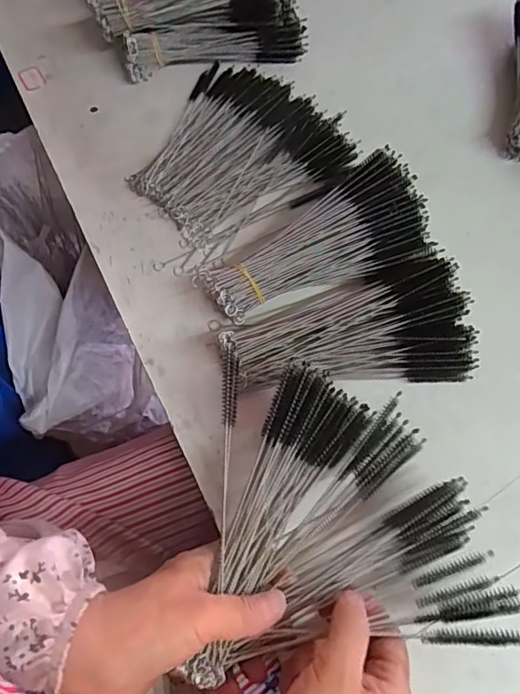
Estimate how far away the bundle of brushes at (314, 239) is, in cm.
43.8
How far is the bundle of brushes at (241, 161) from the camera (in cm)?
52.2
